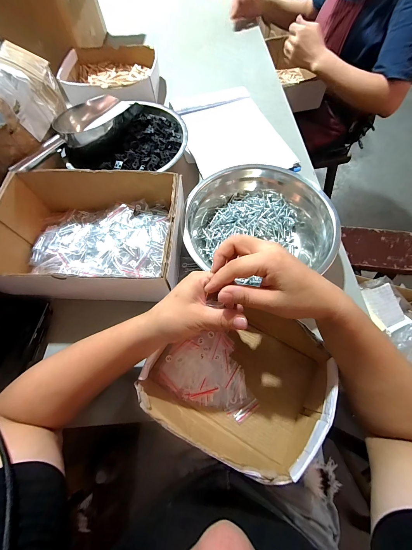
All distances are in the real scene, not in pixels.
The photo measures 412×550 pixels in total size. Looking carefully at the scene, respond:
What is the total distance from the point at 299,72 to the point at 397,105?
43.8cm

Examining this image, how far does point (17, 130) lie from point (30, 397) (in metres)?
0.412

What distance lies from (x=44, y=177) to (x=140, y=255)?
23.3 centimetres

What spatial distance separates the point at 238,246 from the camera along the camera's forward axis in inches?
9.58

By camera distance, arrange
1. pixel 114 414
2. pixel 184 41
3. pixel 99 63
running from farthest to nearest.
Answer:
pixel 184 41
pixel 99 63
pixel 114 414

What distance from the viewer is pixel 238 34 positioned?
74.3 centimetres

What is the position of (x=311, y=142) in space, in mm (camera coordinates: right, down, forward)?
(417, -523, 905)

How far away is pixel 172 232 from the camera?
0.334 metres

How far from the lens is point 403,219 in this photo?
1407mm

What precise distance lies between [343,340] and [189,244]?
238 millimetres

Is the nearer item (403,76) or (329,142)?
(403,76)

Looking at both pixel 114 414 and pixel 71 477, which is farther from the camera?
pixel 71 477

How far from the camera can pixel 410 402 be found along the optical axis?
9.55 inches

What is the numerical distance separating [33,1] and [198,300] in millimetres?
835

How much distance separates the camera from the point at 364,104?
63.6 centimetres

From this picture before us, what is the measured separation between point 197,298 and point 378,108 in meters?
0.773

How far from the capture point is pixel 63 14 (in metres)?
0.566

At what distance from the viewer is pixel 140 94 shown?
0.570 m

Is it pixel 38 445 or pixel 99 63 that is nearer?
pixel 38 445

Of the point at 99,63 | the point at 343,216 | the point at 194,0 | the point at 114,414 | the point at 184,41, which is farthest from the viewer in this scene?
the point at 343,216

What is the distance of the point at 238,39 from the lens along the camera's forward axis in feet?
2.414

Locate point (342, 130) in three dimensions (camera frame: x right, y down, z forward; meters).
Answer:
(0.510, -0.539, 0.853)

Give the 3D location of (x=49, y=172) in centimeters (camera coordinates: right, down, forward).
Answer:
(-27.3, -17.9, 39.9)
